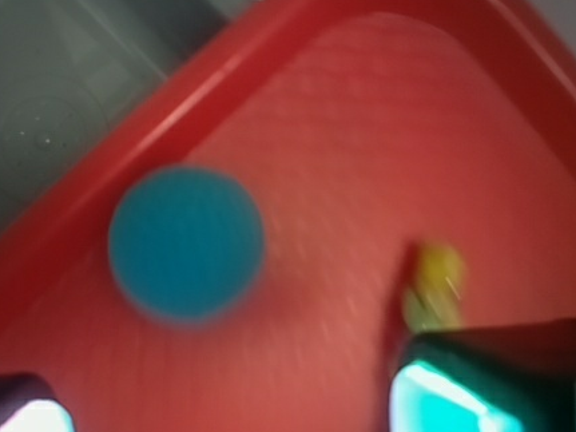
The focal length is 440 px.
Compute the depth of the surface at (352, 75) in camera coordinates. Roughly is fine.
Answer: 147 millimetres
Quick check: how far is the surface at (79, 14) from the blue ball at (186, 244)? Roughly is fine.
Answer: 90 millimetres
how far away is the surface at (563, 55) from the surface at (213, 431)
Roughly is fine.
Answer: 163 millimetres
